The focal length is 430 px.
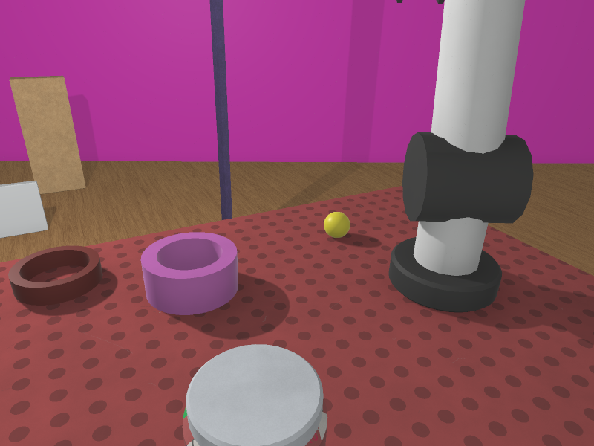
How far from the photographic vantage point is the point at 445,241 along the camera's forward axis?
0.493 meters

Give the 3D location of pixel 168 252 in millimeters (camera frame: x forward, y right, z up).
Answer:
(535, -159, -36)

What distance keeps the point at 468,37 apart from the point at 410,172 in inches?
6.02

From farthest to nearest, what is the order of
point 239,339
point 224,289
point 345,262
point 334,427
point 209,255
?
point 345,262
point 209,255
point 224,289
point 239,339
point 334,427

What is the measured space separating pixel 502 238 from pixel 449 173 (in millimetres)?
290

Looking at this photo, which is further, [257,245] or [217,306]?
[257,245]

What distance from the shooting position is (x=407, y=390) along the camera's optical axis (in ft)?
1.292

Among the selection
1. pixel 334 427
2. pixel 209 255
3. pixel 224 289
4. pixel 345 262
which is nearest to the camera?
pixel 334 427

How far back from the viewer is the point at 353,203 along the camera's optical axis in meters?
0.787

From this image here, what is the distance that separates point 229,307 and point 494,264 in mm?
324

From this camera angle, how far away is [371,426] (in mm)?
359

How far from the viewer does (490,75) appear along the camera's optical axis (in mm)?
431

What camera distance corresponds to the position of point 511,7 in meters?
0.418

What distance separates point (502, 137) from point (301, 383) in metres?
0.345

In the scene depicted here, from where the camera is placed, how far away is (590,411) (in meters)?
0.378

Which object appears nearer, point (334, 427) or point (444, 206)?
point (334, 427)

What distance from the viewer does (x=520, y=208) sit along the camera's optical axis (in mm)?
461

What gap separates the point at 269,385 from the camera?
0.264m

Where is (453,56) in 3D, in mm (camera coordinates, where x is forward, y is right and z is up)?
(443, 160, 170)

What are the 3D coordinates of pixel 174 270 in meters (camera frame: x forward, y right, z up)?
(0.477, -0.135, -0.053)

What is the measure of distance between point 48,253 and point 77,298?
9.1 centimetres

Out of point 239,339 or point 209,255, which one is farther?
point 209,255

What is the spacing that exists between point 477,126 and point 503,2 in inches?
4.58
